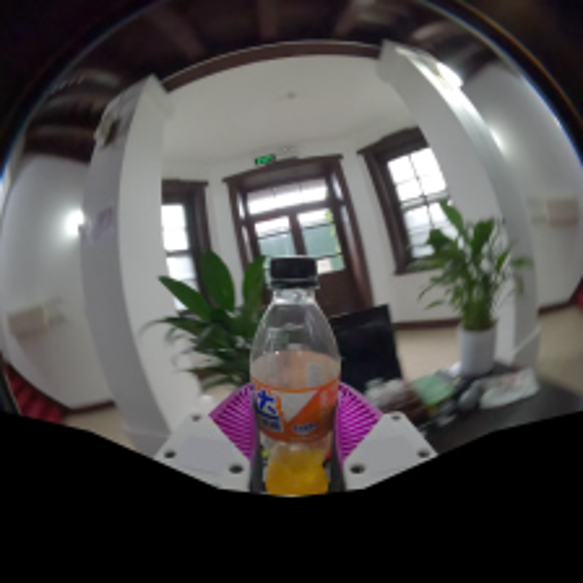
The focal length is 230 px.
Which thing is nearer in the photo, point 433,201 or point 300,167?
point 433,201

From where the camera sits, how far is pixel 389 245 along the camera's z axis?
3.154 metres

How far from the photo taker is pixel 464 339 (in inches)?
22.59

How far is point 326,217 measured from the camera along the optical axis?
354.4 cm

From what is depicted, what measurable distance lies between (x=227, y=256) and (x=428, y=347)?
3.010m

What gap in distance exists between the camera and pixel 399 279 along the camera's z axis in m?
3.104

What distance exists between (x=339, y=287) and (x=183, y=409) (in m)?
2.920

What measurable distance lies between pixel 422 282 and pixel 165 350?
3100 mm

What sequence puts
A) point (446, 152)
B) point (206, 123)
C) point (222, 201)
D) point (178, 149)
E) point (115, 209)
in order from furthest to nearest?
point (222, 201)
point (178, 149)
point (206, 123)
point (446, 152)
point (115, 209)

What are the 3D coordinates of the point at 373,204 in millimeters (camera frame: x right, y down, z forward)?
(1228, -1311, 3146)

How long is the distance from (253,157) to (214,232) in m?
1.424

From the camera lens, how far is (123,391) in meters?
0.937

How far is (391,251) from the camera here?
3.127 meters

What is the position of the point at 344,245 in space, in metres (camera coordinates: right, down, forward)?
(0.815, -0.696, 3.471)

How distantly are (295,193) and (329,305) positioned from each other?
193.3cm

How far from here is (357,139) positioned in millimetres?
3069

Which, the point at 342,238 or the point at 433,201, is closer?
the point at 433,201

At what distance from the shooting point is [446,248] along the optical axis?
0.571m

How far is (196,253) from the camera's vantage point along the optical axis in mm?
3336

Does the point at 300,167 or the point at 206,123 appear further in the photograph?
the point at 300,167

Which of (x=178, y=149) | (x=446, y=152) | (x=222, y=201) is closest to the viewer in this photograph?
(x=446, y=152)

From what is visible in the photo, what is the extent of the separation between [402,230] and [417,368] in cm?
209.1

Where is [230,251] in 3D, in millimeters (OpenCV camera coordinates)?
(-960, -600, 3369)
